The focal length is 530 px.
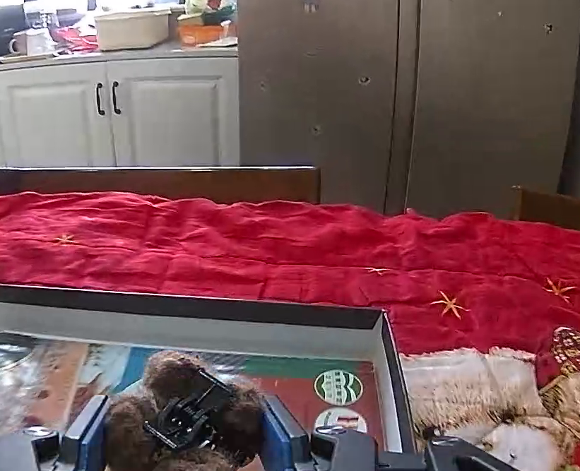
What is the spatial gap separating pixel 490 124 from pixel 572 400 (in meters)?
1.122

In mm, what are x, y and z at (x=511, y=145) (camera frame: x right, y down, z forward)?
(605, -246, 1321)

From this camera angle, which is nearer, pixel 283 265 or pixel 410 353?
pixel 410 353

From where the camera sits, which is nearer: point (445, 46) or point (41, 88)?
point (445, 46)

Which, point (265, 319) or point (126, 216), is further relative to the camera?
point (126, 216)

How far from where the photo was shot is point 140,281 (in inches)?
16.30

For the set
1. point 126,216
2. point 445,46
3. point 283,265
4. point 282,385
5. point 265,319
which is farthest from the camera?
point 445,46

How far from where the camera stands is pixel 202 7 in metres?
1.702

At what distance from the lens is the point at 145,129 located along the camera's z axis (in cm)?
169.7

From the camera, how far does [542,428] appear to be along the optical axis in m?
0.290

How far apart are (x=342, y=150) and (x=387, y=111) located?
0.516ft

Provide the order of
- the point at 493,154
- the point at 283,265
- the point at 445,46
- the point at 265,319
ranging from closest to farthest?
the point at 265,319 < the point at 283,265 < the point at 445,46 < the point at 493,154

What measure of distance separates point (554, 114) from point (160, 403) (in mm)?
1438

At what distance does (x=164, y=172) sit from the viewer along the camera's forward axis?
0.667 meters

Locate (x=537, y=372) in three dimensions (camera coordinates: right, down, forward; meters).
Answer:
(0.178, 0.090, 0.333)

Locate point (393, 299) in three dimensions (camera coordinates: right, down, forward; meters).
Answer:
(0.083, 0.049, 0.407)

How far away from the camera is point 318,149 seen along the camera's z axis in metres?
1.357

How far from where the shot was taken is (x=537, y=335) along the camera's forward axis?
37.3 centimetres

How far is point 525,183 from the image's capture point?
1.362 meters

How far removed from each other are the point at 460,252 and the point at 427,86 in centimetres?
90.2

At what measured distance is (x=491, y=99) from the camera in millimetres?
1275

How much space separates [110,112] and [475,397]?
1623 millimetres

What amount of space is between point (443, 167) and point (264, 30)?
1.884 ft
